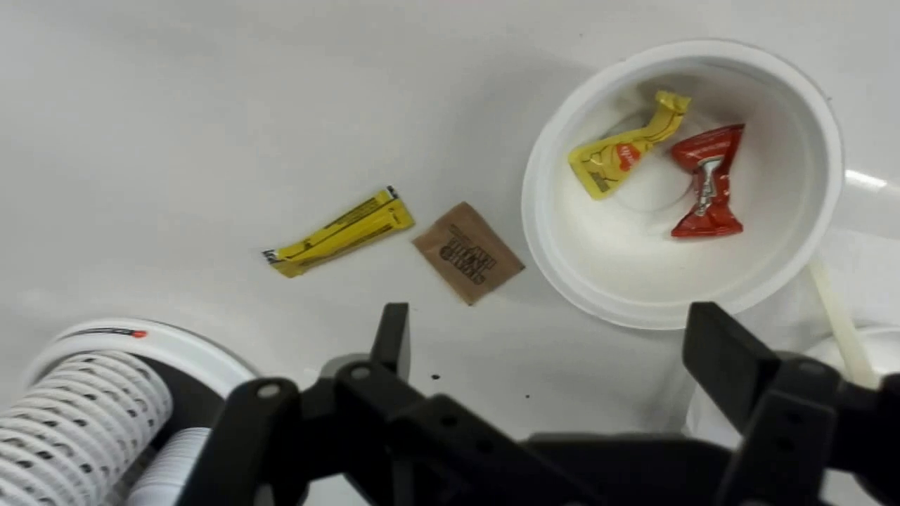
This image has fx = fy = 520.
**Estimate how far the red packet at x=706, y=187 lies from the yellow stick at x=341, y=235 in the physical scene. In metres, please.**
0.229 m

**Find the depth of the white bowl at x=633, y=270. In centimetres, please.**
31.4 cm

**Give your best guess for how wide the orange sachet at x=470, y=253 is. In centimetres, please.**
6.3 cm

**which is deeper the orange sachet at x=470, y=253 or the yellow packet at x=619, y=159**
The orange sachet

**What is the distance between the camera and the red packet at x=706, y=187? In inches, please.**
11.9 in

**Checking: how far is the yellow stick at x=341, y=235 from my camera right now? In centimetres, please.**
34.6 cm

